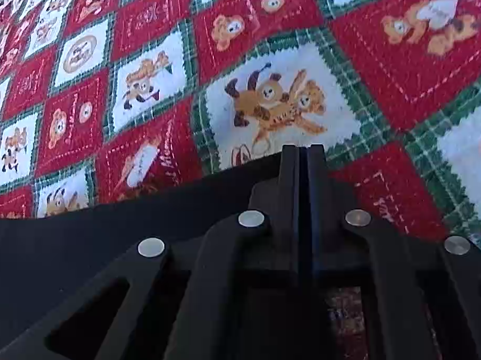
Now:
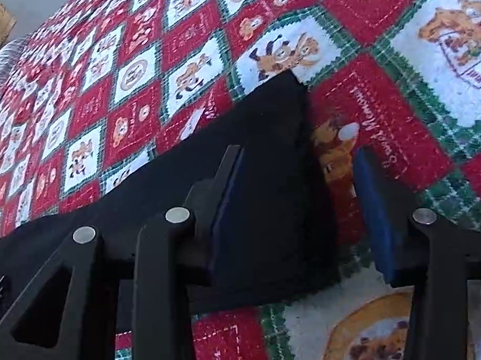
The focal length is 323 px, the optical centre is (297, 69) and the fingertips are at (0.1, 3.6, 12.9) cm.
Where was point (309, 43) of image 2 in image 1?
[310, 90]
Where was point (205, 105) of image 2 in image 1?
[160, 144]
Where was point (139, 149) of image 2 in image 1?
[76, 164]
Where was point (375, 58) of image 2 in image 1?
[414, 161]
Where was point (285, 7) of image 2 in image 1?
[278, 20]
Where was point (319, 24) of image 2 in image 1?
[326, 64]
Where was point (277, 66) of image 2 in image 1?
[262, 112]
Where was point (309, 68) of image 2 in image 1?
[311, 138]
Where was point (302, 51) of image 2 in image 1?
[300, 100]
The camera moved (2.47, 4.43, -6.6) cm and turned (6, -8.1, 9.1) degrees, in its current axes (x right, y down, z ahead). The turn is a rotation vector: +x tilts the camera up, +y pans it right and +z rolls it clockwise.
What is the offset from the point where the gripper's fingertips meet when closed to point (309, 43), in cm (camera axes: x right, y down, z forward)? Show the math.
Same point in image 1: (310, 90)
Lens distortion: small
Corrected for the turn = (310, 90) rotated by (-6, 8.1, -9.1) degrees = (363, 119)
Parallax in y = 119 − 43 = 76 px
Pixels from centre = 119 − 69 = 50 px
Depth = (focal length × move down − pixels from centre × move ahead) ÷ parallax = (323 × 4.43 − 50 × (-6.6)) ÷ 76 = (1430.89 − (-330)) ÷ 76 = 1760.89 ÷ 76 = 23.2 cm
Right of the camera = (x − centre x) × depth ÷ focal length = (309 − 297) × 23.2 ÷ 323 = 0.9 cm
Down from the camera = (y − centre y) × depth ÷ focal length = (43 − 69) × 23.2 ÷ 323 = -1.9 cm
From the fingertips = (right, down, depth) − fingertips = (0.9, -1.9, 23.2) − (0.1, 3.6, 12.9) = (0.8, -5.5, 10.3) cm
Would closing now pinch that exact spot? no
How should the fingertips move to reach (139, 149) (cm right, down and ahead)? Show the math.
Same point in image 1: (76, 164)
Lens distortion: too large to triangulate
Depth ≈ 28.5 cm
Right of the camera ≈ -15.7 cm
Down from the camera ≈ 7.9 cm
From the fingertips = (right, down, depth) − fingertips = (-15.7, 7.9, 28.5) − (0.1, 3.6, 12.9) = (-15.8, 4.3, 15.6) cm
Would closing now pinch that exact spot? no
